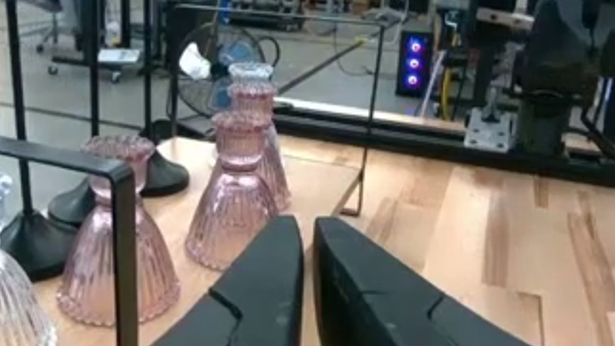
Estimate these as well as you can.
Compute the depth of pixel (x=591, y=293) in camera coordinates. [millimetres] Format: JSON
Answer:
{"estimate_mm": 449}
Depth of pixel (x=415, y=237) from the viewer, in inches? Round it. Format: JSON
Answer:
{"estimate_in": 20}
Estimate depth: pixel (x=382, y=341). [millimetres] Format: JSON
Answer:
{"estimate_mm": 70}
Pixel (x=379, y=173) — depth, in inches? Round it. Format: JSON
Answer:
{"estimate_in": 24}
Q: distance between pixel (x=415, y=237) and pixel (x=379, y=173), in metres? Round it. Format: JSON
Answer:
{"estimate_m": 0.12}
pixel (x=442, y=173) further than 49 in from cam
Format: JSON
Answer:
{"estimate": false}
